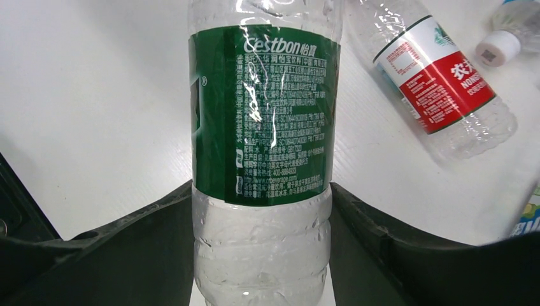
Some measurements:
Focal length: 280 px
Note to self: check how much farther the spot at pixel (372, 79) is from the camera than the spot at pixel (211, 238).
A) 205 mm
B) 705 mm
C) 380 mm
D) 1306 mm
A

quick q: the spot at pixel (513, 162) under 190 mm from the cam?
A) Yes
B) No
B

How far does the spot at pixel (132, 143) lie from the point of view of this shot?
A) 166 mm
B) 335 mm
B

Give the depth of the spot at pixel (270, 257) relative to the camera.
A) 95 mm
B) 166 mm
A

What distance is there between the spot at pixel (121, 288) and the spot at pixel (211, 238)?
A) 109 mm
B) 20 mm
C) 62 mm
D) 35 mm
D

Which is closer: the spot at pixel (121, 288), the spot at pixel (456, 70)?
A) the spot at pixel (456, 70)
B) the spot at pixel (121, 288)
B

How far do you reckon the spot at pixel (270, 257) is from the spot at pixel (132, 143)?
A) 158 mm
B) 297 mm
B

